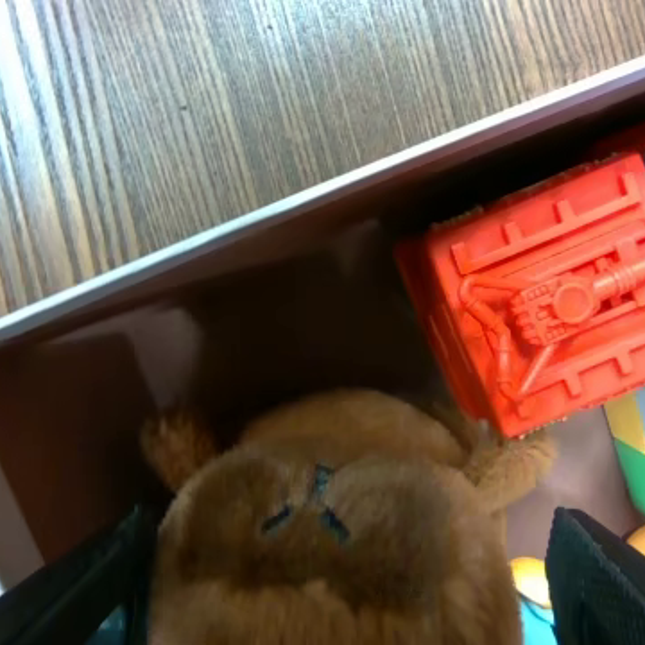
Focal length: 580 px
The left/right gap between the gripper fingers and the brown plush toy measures 0.4 cm to the left.
